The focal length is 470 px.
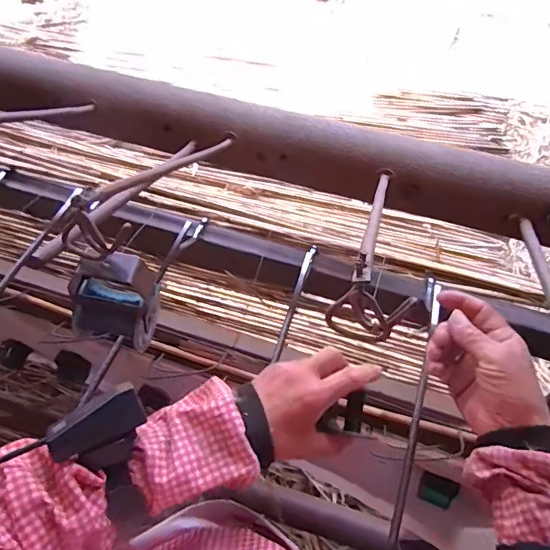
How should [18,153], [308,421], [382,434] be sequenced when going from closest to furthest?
[308,421]
[382,434]
[18,153]

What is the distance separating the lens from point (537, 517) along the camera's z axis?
0.334m

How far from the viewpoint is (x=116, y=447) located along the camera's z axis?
35.4cm

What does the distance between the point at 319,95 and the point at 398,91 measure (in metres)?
0.464

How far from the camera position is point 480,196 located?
1.528ft

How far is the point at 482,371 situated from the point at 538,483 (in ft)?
0.289

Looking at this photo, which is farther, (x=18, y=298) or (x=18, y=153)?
(x=18, y=153)

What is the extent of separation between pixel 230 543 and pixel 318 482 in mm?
981

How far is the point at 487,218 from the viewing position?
1.555ft

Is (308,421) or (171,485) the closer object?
(171,485)

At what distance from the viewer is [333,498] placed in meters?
1.274

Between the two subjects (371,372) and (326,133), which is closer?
(371,372)

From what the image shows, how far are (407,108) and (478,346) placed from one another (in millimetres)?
2173

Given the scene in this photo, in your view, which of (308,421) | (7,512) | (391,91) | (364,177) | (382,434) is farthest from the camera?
(391,91)

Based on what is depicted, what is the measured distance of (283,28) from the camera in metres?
2.564

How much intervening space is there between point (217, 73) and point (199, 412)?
2028mm

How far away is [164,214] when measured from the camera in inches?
26.72

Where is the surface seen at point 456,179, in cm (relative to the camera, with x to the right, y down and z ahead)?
(18.0, -9.4, 46.4)

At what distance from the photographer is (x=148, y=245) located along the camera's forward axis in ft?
2.221

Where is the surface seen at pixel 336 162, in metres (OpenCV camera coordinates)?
(0.064, -0.116, 0.484)

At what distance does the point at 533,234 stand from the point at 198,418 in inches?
13.49

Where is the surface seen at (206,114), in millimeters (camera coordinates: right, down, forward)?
(-74, -172, 497)

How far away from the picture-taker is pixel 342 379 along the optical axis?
0.410 m
